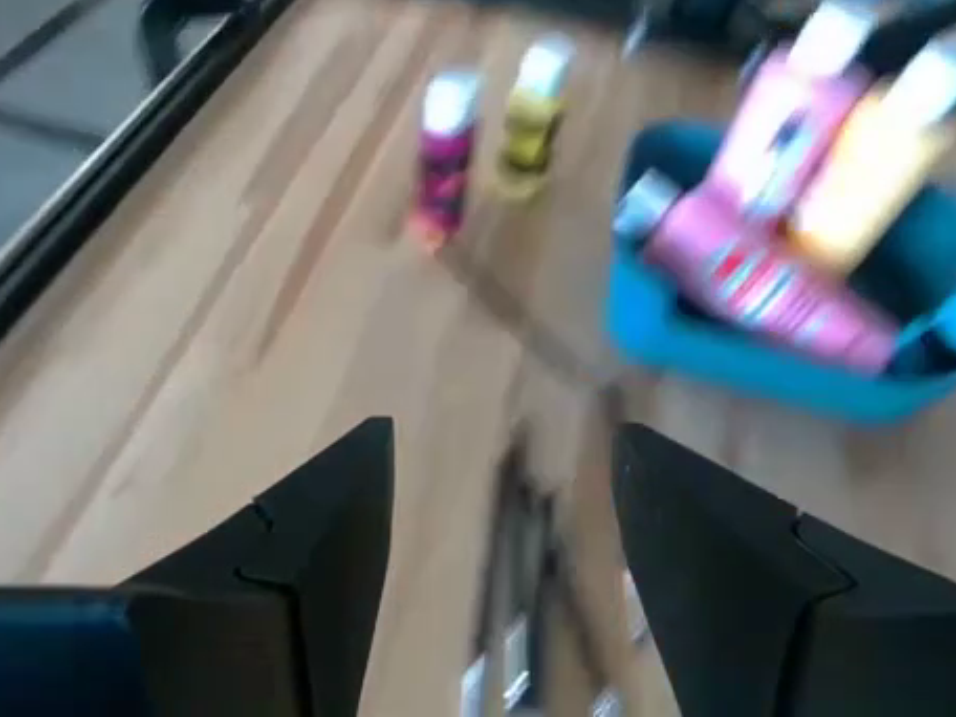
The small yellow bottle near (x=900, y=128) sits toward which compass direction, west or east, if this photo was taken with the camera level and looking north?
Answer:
east
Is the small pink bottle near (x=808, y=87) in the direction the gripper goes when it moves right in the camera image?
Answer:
yes
